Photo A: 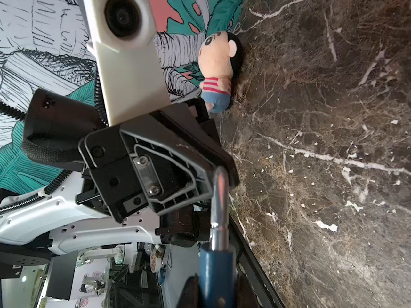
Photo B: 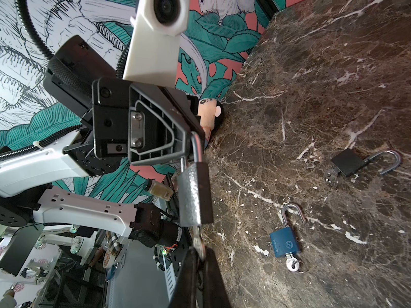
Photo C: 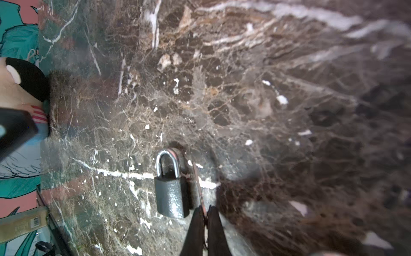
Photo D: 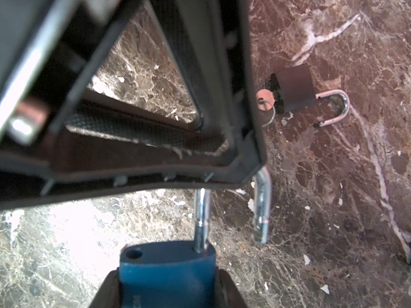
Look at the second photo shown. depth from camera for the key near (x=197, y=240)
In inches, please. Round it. 3
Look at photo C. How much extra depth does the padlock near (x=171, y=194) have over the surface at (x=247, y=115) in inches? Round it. 1
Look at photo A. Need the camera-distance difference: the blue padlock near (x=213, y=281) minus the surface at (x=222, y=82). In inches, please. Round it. -17
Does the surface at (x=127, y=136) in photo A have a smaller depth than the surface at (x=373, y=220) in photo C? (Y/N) N
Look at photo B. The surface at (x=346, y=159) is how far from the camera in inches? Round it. 10
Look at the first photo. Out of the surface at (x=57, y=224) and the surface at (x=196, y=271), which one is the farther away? surface at (x=196, y=271)
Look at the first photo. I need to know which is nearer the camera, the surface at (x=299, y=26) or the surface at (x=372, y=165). surface at (x=372, y=165)
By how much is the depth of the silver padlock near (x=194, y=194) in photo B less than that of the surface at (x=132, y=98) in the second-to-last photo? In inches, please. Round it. 3
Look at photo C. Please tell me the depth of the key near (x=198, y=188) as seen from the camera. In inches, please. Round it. 4
